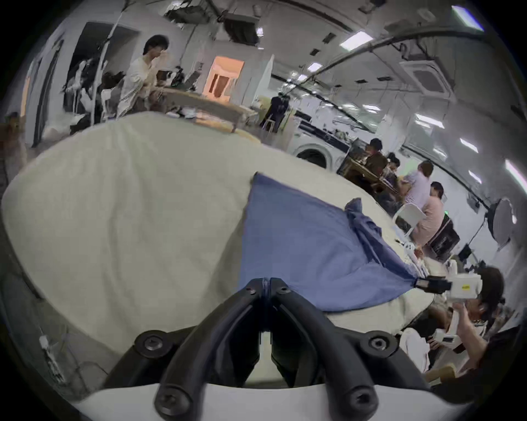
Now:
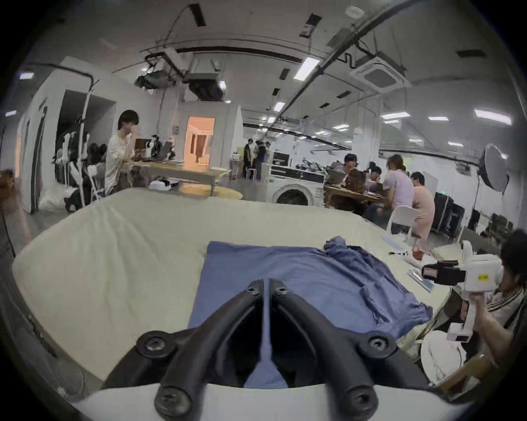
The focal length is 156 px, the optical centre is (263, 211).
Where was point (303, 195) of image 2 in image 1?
[323, 158]
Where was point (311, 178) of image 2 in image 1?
[336, 145]
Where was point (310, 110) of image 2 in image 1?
[344, 80]
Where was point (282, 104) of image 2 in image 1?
[319, 65]
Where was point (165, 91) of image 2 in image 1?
[195, 27]
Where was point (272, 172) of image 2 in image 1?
[301, 127]
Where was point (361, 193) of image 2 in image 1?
[378, 177]
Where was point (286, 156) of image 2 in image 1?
[308, 117]
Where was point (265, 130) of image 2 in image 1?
[292, 86]
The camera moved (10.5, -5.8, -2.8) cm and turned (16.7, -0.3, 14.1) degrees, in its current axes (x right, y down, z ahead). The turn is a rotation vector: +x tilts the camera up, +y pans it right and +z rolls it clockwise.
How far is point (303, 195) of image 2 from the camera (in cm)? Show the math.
Same point in image 1: (323, 158)
Lens distortion: too large to triangulate
Estimated depth ≈ 156.1 cm
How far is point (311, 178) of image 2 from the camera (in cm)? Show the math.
Same point in image 1: (336, 145)
Lens distortion: too large to triangulate
Estimated depth ≈ 149.2 cm
